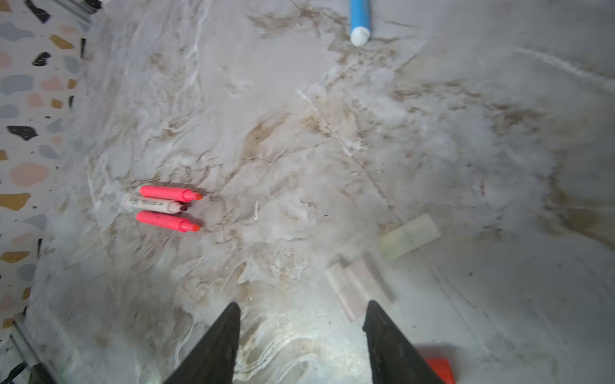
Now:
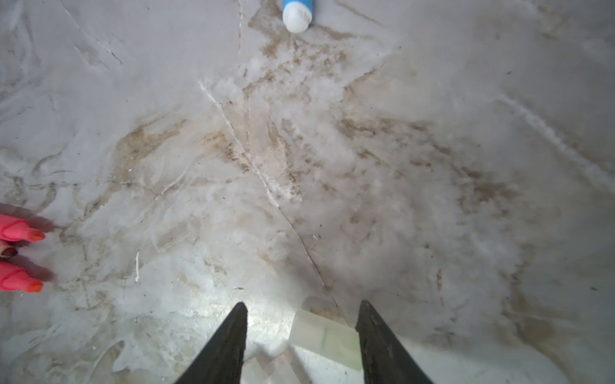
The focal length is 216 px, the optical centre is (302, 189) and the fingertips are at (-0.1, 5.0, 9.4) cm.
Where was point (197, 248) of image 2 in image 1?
[296, 192]
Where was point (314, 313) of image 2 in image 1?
[381, 226]
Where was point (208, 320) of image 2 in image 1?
[303, 240]
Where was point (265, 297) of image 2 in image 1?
[343, 219]
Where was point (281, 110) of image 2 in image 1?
[351, 94]
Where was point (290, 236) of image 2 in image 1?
[360, 174]
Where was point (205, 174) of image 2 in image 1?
[301, 144]
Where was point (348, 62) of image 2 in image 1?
[397, 55]
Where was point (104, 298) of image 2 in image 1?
[235, 234]
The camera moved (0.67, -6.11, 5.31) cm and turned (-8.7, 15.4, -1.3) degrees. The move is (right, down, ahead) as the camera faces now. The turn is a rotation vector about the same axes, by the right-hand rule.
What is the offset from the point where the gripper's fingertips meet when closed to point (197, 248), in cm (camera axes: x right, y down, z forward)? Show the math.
Match in image 1: (296, 192)
Lens distortion: small
Without the rotation = (296, 192) rotated by (8.7, -15.4, 1.3) degrees = (236, 157)
Disparity in y = 157 − 248 = -91 px
Pixels from centre = 157 − 189 = -32 px
Depth = (focal length × move down − pixels from centre × move ahead) ÷ disparity = (216 × (-6.11) − (-32) × 5.31) ÷ (-91) = (-1319.76 − (-169.92)) ÷ (-91) = -1149.84 ÷ (-91) = 12.6 cm
Right of the camera ≈ -6.1 cm
Down from the camera ≈ 3.2 cm
From the fingertips = (right, down, depth) − fingertips = (-6.1, 3.2, 12.6) − (-0.1, 5.0, 9.4) = (-6.0, -1.8, 3.2) cm
Between the fingers? no
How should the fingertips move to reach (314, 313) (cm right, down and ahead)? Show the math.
Match in image 1: (381, 226)
Lens distortion: small
Without the rotation = (381, 226) rotated by (8.7, -15.4, 1.3) degrees = (319, 193)
Disparity in y = 193 − 313 = -120 px
Pixels from centre = 193 − 189 = 4 px
Depth = (focal length × move down − pixels from centre × move ahead) ÷ disparity = (216 × (-6.11) − 4 × 5.31) ÷ (-120) = (-1319.76 − 21.24) ÷ (-120) = -1341 ÷ (-120) = 11.2 cm
Right of the camera ≈ 0.6 cm
Down from the camera ≈ 6.0 cm
From the fingertips = (right, down, depth) − fingertips = (0.6, 6.0, 11.2) − (-0.1, 5.0, 9.4) = (0.7, 1.0, 1.8) cm
Between the fingers? maybe
